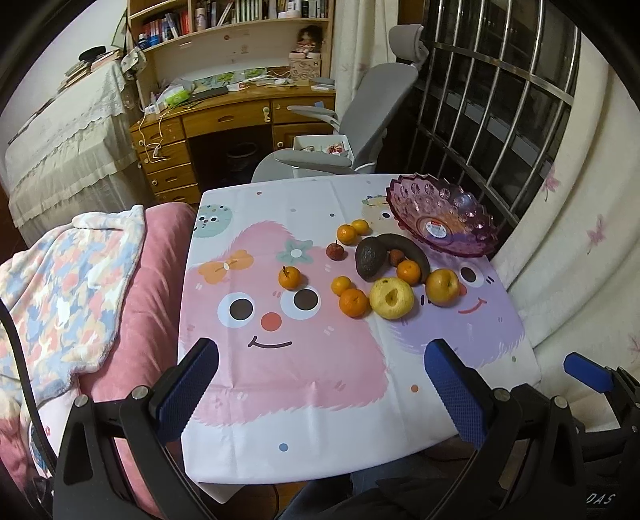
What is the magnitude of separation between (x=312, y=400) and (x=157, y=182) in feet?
5.025

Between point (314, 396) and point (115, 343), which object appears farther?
point (115, 343)

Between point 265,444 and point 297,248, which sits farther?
point 297,248

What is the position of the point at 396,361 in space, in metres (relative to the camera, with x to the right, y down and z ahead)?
(0.122, 0.141, 0.357)

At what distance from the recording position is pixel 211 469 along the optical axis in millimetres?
243

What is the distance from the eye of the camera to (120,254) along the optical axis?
23.67 inches

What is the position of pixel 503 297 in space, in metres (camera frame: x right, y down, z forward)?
(0.404, 0.056, 0.427)

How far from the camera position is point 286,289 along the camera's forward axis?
1.404ft

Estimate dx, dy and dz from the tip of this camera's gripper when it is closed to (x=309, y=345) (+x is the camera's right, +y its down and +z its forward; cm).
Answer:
(-1.4, 8.0, 24.0)

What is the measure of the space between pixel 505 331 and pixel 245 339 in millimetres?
492

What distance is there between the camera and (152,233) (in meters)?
0.662

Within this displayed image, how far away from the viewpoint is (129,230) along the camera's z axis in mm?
641

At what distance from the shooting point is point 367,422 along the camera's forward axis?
0.301 m

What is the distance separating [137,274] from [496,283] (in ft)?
3.086

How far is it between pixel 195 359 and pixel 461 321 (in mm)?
444

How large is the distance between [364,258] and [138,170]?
1.554 metres

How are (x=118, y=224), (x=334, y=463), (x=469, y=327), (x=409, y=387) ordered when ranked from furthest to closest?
(x=118, y=224)
(x=469, y=327)
(x=409, y=387)
(x=334, y=463)

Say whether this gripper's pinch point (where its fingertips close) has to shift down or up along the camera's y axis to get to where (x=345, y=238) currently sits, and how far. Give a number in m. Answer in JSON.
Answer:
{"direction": "up", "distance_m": 0.099}

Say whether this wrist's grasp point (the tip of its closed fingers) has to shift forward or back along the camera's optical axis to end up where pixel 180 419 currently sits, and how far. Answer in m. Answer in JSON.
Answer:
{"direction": "back", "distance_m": 0.062}

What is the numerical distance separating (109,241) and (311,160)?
75.2cm

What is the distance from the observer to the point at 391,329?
0.389 meters

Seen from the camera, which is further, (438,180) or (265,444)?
(438,180)

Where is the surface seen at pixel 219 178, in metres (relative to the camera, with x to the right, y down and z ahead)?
(-0.728, -0.680, 1.604)

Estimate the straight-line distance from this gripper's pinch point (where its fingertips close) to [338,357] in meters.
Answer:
0.252

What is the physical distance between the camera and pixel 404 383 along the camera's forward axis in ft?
1.099

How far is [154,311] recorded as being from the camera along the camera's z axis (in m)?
0.539

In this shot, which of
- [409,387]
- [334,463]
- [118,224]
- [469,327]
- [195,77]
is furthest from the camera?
[195,77]
